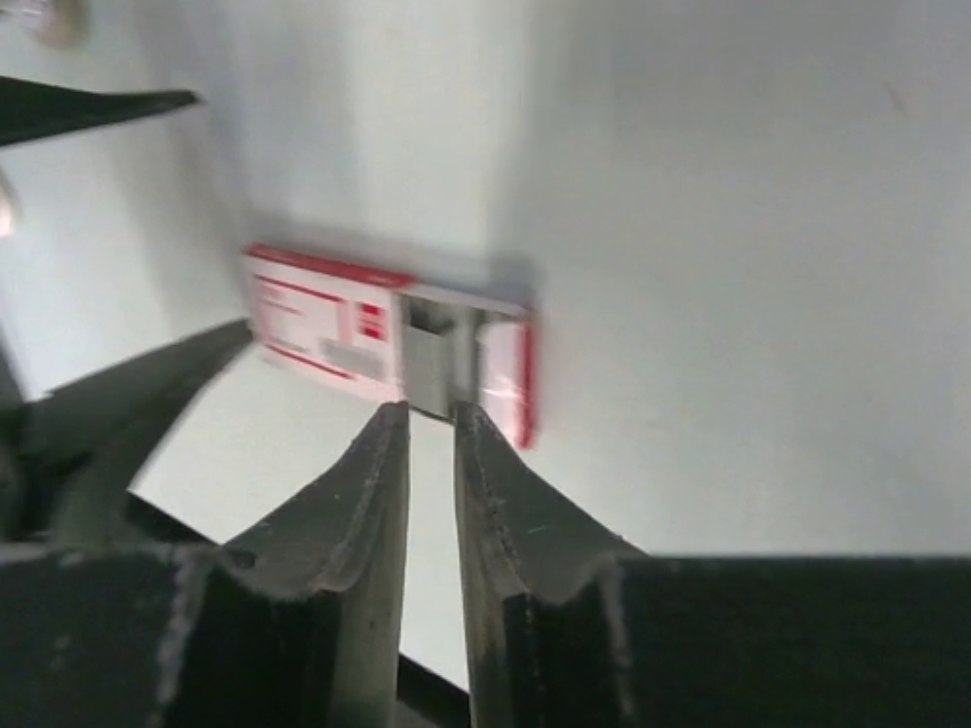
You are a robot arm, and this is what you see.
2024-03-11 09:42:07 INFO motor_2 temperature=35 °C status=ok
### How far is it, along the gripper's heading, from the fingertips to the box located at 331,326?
approximately 6.1 centimeters

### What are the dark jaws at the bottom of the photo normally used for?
Gripping and picking up objects

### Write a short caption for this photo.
Gripper above a small red and white package

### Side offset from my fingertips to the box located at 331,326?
left: 3.0 centimeters

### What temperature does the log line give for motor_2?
The log gives a temperature of 35 °C for motor_2.

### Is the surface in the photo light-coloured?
Yes, it is.

